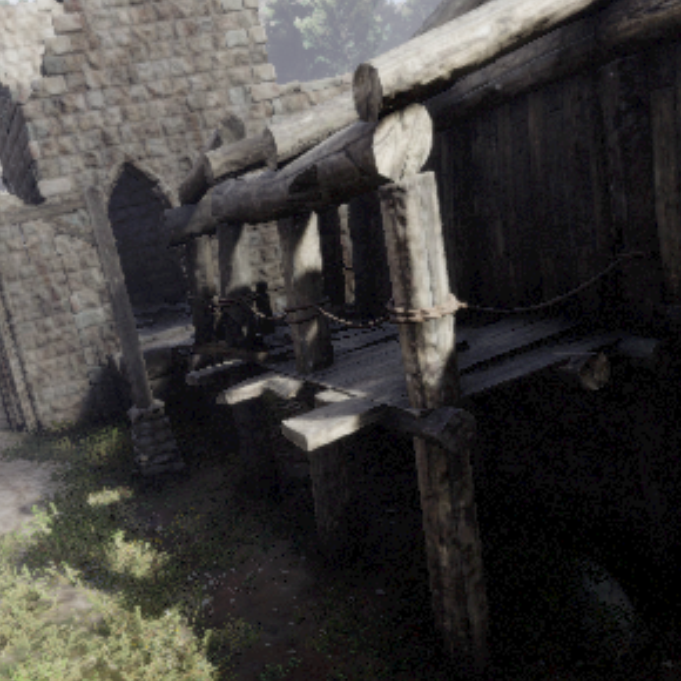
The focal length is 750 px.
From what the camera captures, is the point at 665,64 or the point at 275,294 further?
the point at 275,294

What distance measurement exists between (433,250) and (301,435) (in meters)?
1.84

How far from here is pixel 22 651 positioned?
24.3 feet

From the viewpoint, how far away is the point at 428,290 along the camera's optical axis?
603cm

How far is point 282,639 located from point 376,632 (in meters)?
0.93

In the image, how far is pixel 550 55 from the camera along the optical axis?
23.7 feet

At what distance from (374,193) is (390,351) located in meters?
3.15

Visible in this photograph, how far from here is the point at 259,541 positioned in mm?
9414

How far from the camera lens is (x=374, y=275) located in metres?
11.1

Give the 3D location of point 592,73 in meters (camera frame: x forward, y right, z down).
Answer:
(7.02, 2.04, -2.26)

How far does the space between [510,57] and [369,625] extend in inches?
221

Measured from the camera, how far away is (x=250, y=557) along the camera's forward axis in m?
9.11

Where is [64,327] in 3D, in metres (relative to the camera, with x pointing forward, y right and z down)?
(15.63, -6.07, -0.29)

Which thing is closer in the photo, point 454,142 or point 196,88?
point 454,142

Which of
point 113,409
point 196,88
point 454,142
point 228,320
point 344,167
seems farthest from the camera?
point 196,88

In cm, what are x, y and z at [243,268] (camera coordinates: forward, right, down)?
(1010, -137, -96)

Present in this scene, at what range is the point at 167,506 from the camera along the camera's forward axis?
35.5 feet

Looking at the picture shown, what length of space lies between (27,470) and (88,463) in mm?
1119

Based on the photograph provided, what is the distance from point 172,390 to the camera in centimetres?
1449

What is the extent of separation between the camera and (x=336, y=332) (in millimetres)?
10535

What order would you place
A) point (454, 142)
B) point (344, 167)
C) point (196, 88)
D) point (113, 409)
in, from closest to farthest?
point (344, 167) → point (454, 142) → point (113, 409) → point (196, 88)

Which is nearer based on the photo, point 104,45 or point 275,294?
point 104,45

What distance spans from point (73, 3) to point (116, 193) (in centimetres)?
667
